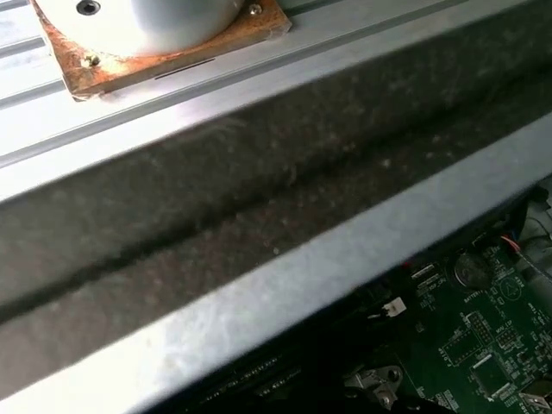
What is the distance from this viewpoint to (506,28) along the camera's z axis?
37mm

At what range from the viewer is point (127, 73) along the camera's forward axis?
21.9 cm

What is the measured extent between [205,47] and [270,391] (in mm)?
215

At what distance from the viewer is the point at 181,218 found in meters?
0.027

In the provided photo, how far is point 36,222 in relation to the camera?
25 millimetres

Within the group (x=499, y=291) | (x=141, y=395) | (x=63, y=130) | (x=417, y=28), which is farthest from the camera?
(x=417, y=28)

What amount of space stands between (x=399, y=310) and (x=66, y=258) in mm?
160

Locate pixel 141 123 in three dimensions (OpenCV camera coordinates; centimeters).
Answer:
(-8.7, -5.7, 21.9)

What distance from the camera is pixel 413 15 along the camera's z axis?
275 mm

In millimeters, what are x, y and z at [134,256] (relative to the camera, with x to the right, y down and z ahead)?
(-11, 3, 26)

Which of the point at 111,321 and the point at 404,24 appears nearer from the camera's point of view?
the point at 111,321

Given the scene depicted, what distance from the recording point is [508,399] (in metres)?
0.169

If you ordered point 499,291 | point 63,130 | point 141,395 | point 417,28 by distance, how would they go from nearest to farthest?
1. point 141,395
2. point 499,291
3. point 63,130
4. point 417,28

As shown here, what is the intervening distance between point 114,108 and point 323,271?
0.233 metres

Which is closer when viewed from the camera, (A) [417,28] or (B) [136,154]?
(B) [136,154]

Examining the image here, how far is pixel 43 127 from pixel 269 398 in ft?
0.680

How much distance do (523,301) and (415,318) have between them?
66 millimetres

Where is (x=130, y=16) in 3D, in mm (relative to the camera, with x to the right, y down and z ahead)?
(-89, -118, 205)

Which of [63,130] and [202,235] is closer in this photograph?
[202,235]

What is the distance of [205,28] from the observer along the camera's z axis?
0.228m

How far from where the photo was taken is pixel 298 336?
166 millimetres

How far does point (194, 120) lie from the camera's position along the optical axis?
224 millimetres

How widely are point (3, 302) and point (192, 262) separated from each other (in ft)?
0.043
